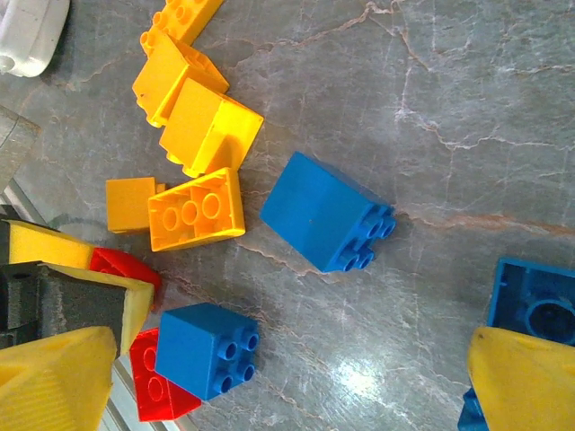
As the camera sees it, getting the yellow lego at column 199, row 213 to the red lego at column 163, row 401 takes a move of 0.9 inches left, 4.0 inches down and 0.3 inches forward.
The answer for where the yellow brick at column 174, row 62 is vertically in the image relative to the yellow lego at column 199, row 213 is up.
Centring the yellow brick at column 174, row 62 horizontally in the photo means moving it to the right.
